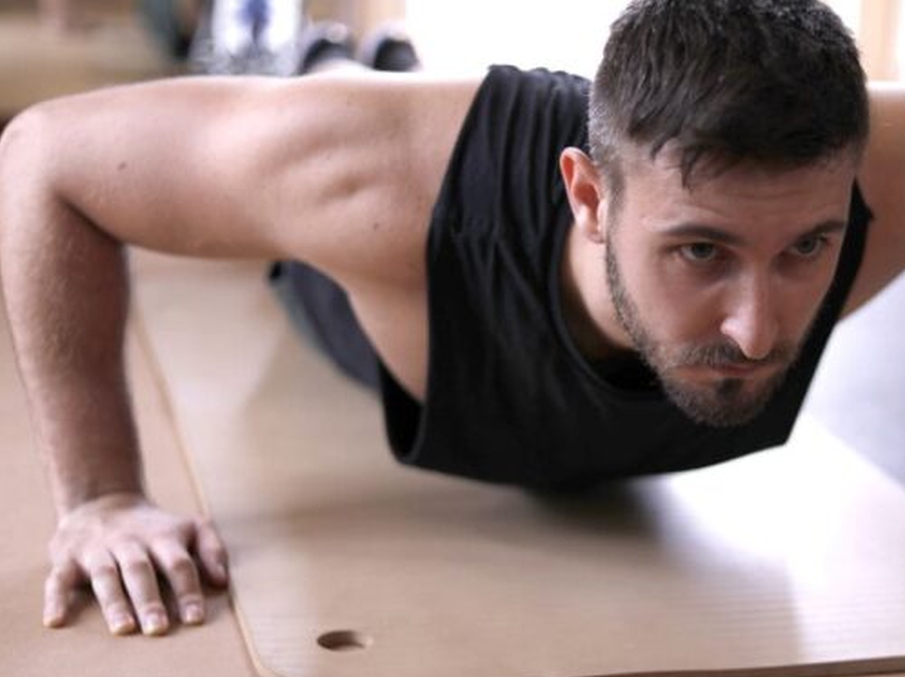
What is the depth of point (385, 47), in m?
2.602
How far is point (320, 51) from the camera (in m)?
2.629
